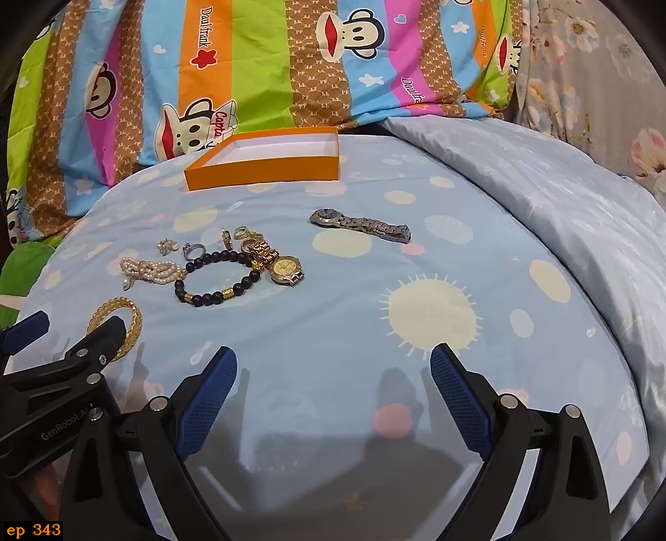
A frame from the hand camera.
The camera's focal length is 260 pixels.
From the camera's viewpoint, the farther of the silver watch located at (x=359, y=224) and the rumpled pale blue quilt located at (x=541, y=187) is the rumpled pale blue quilt.
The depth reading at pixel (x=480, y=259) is 19.5 cm.
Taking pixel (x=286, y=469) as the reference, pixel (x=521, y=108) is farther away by 58.6 cm.
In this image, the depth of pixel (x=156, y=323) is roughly 15.0 cm.
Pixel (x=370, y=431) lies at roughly 10.8 cm from the camera.
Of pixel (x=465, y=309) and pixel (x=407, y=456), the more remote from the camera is pixel (x=465, y=309).
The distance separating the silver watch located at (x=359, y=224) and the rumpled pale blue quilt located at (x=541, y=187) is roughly 29.2 cm.
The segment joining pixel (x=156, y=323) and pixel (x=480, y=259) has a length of 26.0 cm.
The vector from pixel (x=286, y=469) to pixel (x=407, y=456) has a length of 5.7 cm.
